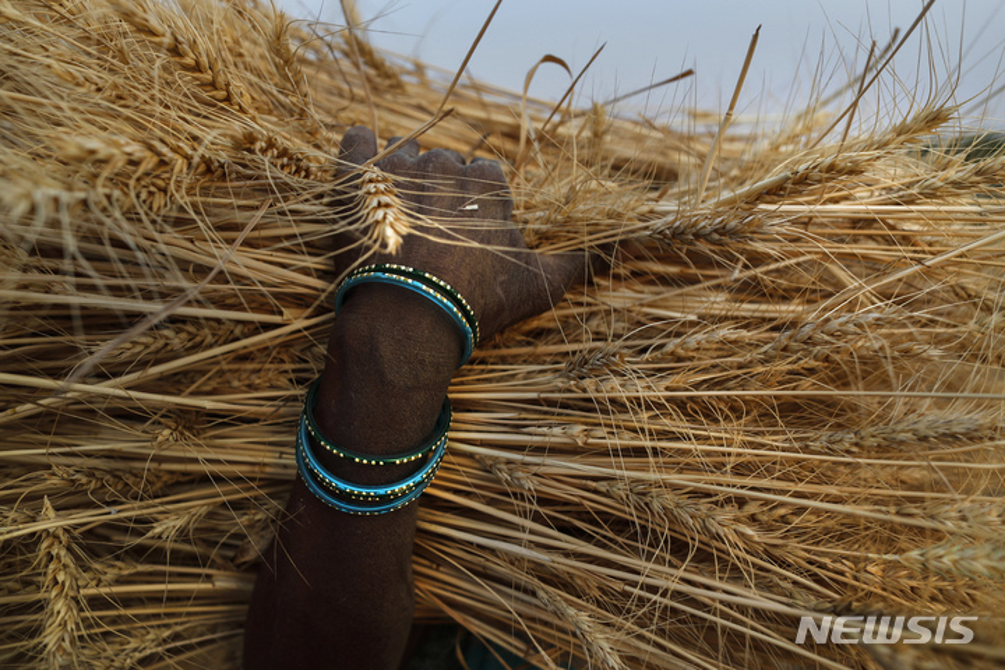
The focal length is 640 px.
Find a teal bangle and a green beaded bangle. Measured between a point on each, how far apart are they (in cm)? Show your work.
Teal bangle: pixel (358, 492), depth ≈ 29.0 cm
Green beaded bangle: pixel (367, 457), depth ≈ 29.0 cm
Offset across the image ≈ 1.6 cm
Depth offset = 29.0 - 29.0 = 0.0 cm
Straight-line distance = sqrt(offset across the image^2 + depth offset^2) = sqrt(1.6^2 + 0.0^2) = 1.6 cm
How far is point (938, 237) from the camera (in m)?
0.330
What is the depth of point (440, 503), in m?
0.358
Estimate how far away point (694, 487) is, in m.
0.296
